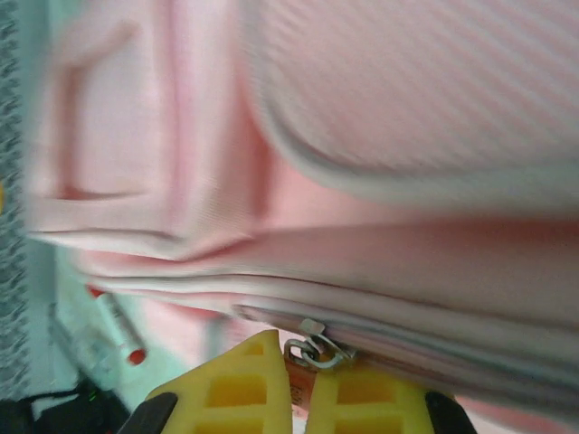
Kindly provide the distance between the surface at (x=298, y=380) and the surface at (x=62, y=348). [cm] 67.4
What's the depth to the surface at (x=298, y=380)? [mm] 71
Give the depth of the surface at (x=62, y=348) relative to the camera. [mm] 593
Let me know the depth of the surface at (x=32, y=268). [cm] 63.0
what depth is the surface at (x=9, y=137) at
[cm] 58.6
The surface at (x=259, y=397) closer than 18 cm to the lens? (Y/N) Y
